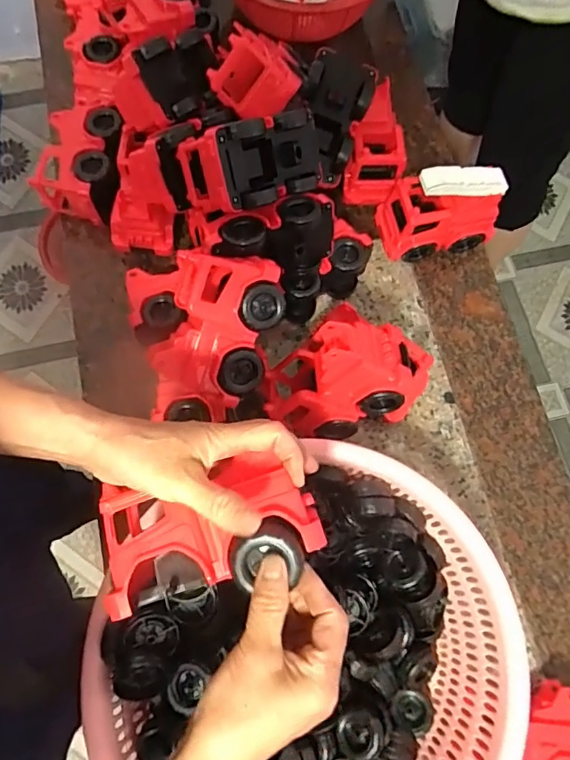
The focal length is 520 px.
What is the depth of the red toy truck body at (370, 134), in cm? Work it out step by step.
Opposite edges: (388, 79), (369, 206)
True size ≈ 17.9 cm
Size in pixels = √((388 − 369)² + (206 − 79)²) = 128 px
Distance from the camera = focal length × true size ÷ size in pixels = 520 × 17.9 ÷ 128 = 72.7 cm
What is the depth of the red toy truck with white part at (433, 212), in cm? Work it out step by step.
Opposite edges: (374, 215), (508, 188)
True size ≈ 18.4 cm
Size in pixels = √((508 − 374)² + (215 − 188)²) = 137 px
Distance from the camera = focal length × true size ÷ size in pixels = 520 × 18.4 ÷ 137 = 69.8 cm
